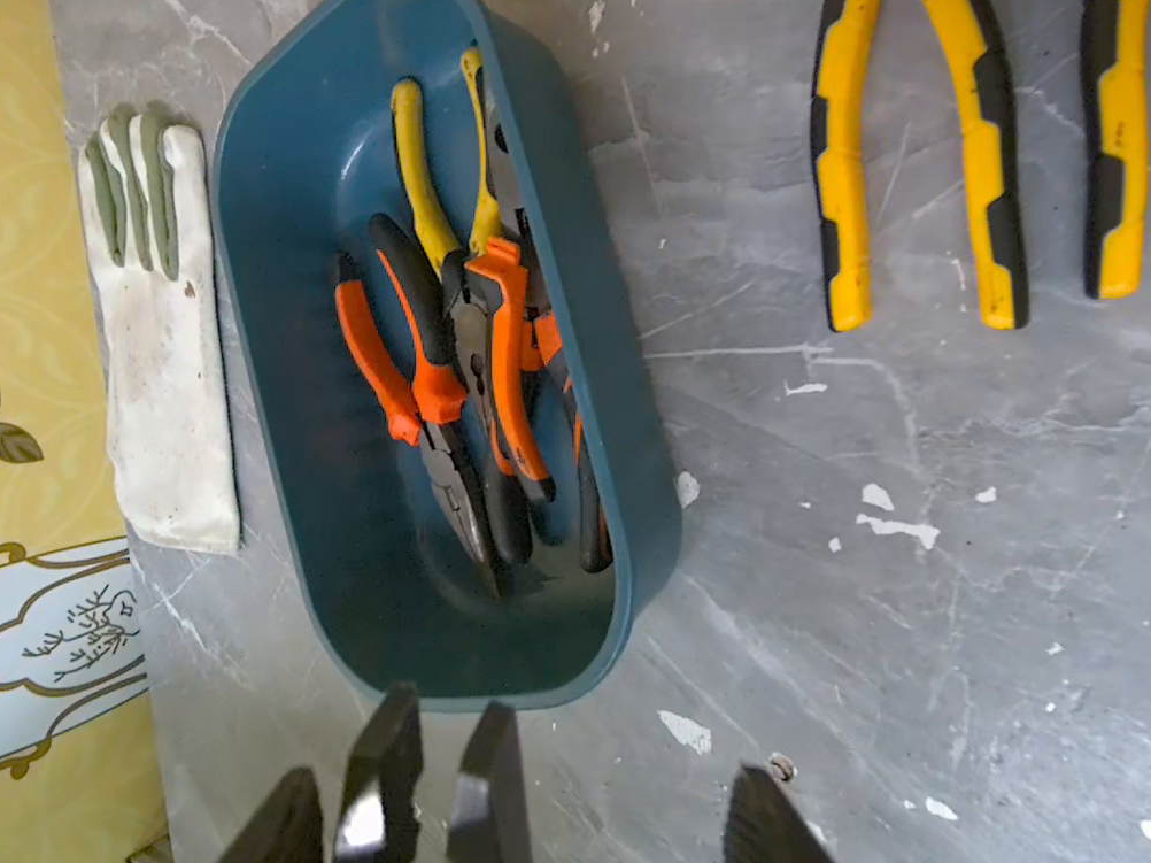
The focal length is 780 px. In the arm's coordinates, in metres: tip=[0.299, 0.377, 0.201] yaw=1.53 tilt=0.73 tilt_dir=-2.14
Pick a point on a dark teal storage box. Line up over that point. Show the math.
Dark teal storage box: at (408, 617)
Where the gripper would land: (515, 813)
Error right in the picture ≈ -0.179 m
Error up in the picture ≈ -0.078 m (as if seen from straight overhead; perspective puts the point's pixel above the landing spot)
Picture right, in the arm's axes = (cos(yaw), sin(yaw)) = (cos(1.53), sin(1.53)) = (0.041, 0.999)
Picture up, in the arm's axes = (-sin(yaw), cos(yaw)) = (-0.999, 0.041)
Move = error right · picture right + error up · picture up = -0.179 · (0.041, 0.999) + (-0.078) · (-0.999, 0.041) = (0.071, -0.182) m
Goal = tip + move = (0.299, 0.377) + (0.071, -0.182) = (0.370, 0.195) m
Length of the move = √(0.071² + (-0.182)²) = 0.195 m
Lined up to begin with (within 0.02 m)? 0.195 ≥ 0.02, so no
